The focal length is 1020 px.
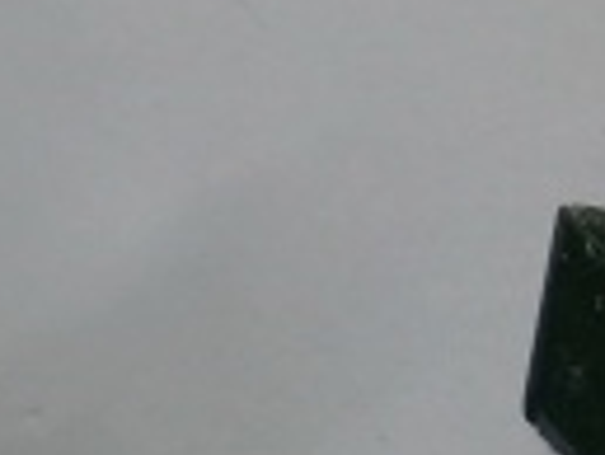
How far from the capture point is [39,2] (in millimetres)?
188

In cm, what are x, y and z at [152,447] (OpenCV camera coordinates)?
(-2.3, 3.4, 15.2)

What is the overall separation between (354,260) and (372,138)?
0.027m

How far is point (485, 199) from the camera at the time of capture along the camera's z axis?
19.7cm

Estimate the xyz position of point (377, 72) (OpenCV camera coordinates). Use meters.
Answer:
(0.013, -0.030, 0.205)

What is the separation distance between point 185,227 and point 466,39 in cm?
7.7

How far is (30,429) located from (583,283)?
0.084 meters

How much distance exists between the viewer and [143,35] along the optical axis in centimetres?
19.2

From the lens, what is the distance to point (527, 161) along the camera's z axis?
20.5cm

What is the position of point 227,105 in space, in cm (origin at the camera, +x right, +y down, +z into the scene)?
(-1.4, -2.2, 19.0)

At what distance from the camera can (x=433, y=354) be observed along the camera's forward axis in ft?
0.580

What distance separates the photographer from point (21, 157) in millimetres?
170

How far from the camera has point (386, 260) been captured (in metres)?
0.183

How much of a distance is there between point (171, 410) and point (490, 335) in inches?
2.31

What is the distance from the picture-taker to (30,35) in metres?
0.184

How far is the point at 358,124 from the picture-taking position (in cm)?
19.7
